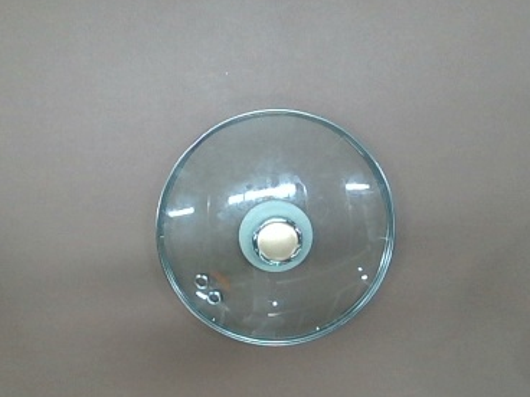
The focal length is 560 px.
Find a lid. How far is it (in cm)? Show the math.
Pixel: (275, 212)
Edges: (157, 227), (393, 227)
Size in the image = 393 − 157 = 236 px
Real size ≈ 23.5 cm
Distance = focal length × real size / size in the image = 560 × 23.5 / 236 = 55.8 cm
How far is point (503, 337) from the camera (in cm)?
56.6
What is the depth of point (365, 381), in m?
0.578
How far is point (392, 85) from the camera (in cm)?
53.5
